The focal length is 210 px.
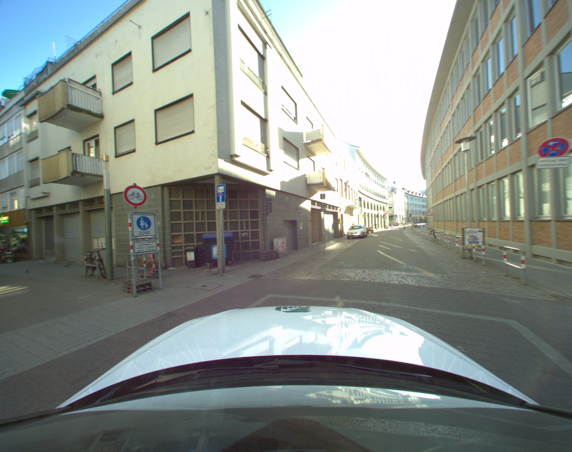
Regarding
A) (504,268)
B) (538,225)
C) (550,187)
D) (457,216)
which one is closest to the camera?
(504,268)

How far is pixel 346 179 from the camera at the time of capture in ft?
101

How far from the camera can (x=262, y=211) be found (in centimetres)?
1077

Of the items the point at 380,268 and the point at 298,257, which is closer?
the point at 380,268

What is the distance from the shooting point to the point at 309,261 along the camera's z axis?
979 cm

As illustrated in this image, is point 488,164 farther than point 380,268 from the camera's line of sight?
Yes

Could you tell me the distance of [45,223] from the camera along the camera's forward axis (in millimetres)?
16017

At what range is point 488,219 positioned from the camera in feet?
37.5

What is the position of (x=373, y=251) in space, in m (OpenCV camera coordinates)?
(4.41, 1.38, 11.27)

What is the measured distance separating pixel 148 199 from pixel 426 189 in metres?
47.3

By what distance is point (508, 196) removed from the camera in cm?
928

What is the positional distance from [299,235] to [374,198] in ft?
154

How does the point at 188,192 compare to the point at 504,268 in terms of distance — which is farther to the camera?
the point at 188,192

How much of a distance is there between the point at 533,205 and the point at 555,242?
1.79m

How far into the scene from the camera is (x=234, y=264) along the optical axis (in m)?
9.42

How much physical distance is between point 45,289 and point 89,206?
283 inches

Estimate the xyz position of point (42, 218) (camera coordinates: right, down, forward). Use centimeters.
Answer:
(-1841, -44, 1592)

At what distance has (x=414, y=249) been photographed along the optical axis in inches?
454

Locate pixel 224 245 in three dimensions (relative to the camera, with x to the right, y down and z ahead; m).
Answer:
(-2.73, 0.88, 8.94)

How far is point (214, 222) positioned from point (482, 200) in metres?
14.9

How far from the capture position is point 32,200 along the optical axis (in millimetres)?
15392

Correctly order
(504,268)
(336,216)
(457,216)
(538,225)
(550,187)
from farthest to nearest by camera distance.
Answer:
1. (336,216)
2. (457,216)
3. (538,225)
4. (550,187)
5. (504,268)

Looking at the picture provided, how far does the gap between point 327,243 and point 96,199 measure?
50.6 feet
